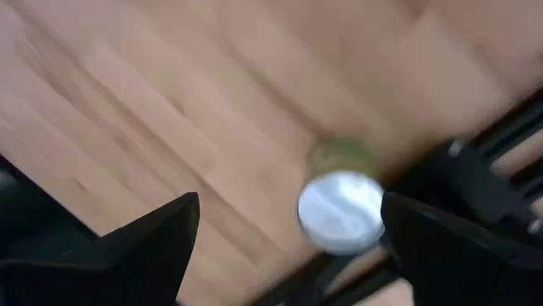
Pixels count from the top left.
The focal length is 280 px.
Q1. Give the depth of the spot at pixel x=114, y=108 relative to the camera.
A1. Seen from the camera, the spot at pixel x=114, y=108 lies at a depth of 32.5 centimeters.

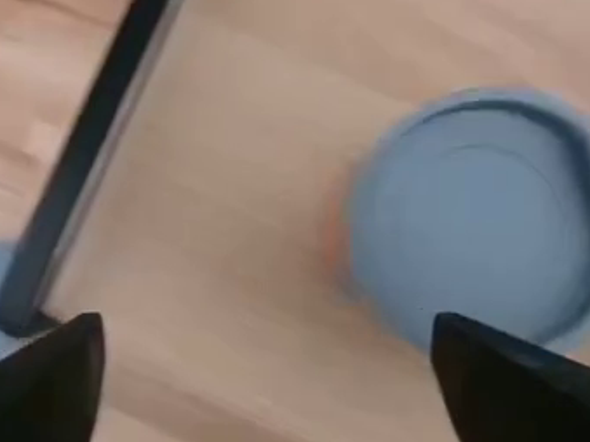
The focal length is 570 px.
Q2. Give the depth of the spot at pixel x=225, y=206 relative to the camera.
A2. Seen from the camera, the spot at pixel x=225, y=206 lies at a depth of 19.1 centimeters.

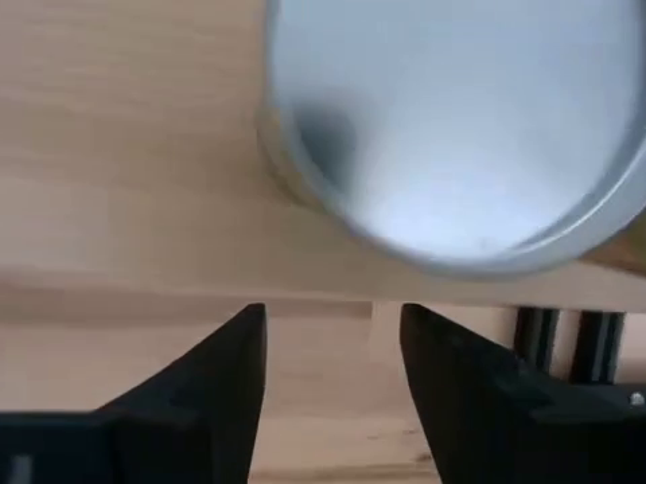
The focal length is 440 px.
Q3. Give the depth of the spot at pixel x=287, y=383 relative to the camera.
A3. Seen from the camera, the spot at pixel x=287, y=383 lies at a depth of 32.6 centimeters.

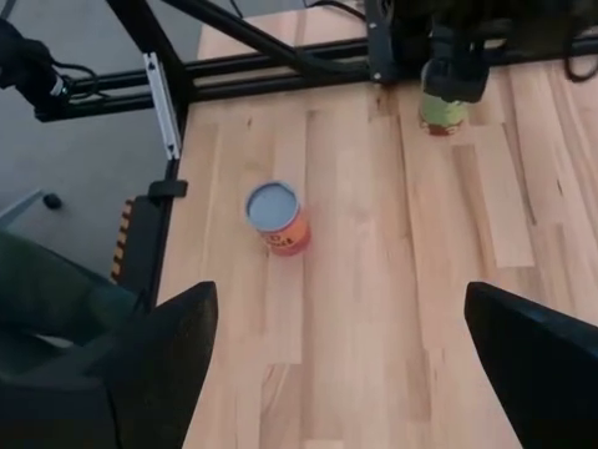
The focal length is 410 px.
Q4. Give the depth of the spot at pixel x=194, y=306 relative to the camera.
A4. Seen from the camera, the spot at pixel x=194, y=306 lies at a depth of 8.9 centimeters.

